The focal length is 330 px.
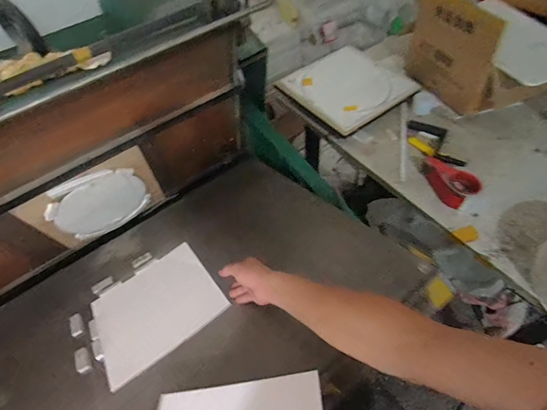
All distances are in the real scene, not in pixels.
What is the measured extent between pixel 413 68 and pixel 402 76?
75 millimetres

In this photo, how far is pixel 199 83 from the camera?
88.9cm

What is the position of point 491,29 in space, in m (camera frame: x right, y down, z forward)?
(0.547, -0.441, 0.833)

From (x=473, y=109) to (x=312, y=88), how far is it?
22.74 inches

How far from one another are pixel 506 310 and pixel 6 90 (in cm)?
172.6

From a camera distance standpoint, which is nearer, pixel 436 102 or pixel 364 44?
pixel 436 102

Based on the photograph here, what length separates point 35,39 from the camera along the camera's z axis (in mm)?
669

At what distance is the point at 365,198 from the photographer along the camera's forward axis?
1734 millimetres

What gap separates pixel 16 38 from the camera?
68.7 centimetres

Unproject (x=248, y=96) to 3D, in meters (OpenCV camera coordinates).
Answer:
(-0.073, -0.318, 0.976)

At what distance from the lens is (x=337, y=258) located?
2.233 ft

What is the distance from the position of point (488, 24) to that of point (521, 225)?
1.693ft

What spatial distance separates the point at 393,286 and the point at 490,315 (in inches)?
40.89

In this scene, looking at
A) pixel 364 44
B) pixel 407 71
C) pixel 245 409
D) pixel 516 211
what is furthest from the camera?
pixel 364 44

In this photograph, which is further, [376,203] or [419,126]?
[376,203]

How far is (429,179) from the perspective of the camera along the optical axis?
3.025 feet

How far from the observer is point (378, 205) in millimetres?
1688

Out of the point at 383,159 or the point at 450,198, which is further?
the point at 383,159

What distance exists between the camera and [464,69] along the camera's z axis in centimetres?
103.1

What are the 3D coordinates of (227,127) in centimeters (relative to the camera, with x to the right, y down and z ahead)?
(-14.3, -24.4, 104.0)

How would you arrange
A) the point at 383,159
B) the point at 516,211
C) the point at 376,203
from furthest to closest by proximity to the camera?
the point at 376,203
the point at 383,159
the point at 516,211

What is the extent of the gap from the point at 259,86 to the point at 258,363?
0.736 m

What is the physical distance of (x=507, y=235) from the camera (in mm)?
851
